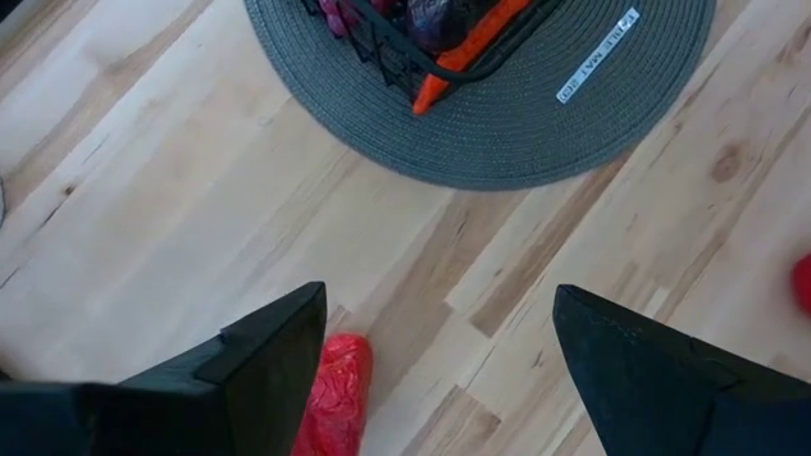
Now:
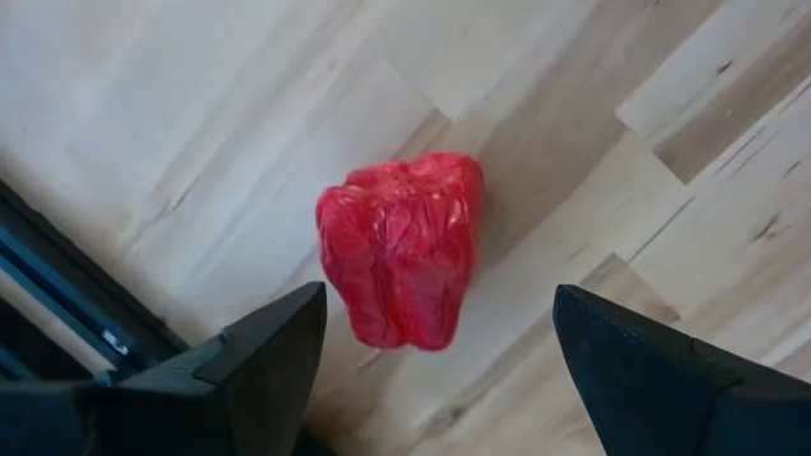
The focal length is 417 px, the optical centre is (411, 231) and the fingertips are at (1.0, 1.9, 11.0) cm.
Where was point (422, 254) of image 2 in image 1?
[333, 406]
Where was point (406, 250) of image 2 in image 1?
[324, 405]
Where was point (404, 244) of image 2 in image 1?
[322, 401]
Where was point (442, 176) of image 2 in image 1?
[344, 353]
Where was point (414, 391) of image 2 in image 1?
out of view
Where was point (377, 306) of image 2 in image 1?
[308, 442]
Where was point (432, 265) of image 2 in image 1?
[340, 412]
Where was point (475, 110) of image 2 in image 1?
[364, 303]
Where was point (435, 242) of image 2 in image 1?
[340, 399]
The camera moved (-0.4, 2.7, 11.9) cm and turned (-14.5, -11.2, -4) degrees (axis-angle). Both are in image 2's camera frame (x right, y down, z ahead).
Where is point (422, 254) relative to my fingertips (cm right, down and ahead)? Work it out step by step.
Same point in image 1: (333, 406)
Lens distortion: small
Without the rotation = (333, 406) rotated by (14.5, 11.2, 4) degrees = (411, 287)
Parallax in y = 287 - 254 = 33 px
Pixels from centre = 287 - 231 = 56 px
Depth = (focal length * move down - pixels from centre * move ahead) / parallax = (417 * 2.7 - 56 * 11.9) / 33 = (1125.9 - 666.4) / 33 = 459.5 / 33 = 13.9 cm
Right of the camera = (x - centre x) * depth / focal length = (422 - 411) * 13.9 / 417 = 0.4 cm
Down from the camera = (y - centre y) * depth / focal length = (254 - 231) * 13.9 / 417 = 0.8 cm
Offset = (right, down, depth) - fingertips = (0.4, 0.8, 13.9) - (1.0, 1.9, 11.0) = (-0.6, -1.1, 2.9) cm
Is that point where the fingertips would close? no
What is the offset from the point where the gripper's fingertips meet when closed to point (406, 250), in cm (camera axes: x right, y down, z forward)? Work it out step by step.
Same point in image 1: (324, 405)
Lens distortion: small
Without the rotation = (324, 405) rotated by (14.5, 11.2, 4) degrees = (403, 285)
Parallax in y = 285 - 250 = 35 px
Pixels from centre = 285 - 231 = 54 px
Depth = (focal length * move down - pixels from centre * move ahead) / parallax = (417 * 2.7 - 54 * 11.9) / 35 = (1125.9 - 642.6) / 35 = 483.3 / 35 = 13.8 cm
Right of the camera = (x - centre x) * depth / focal length = (406 - 411) * 13.8 / 417 = -0.2 cm
Down from the camera = (y - centre y) * depth / focal length = (250 - 231) * 13.8 / 417 = 0.6 cm
Offset = (right, down, depth) - fingertips = (-0.2, 0.6, 13.8) - (1.0, 1.9, 11.0) = (-1.2, -1.3, 2.8) cm
Is that point where the fingertips would close? no
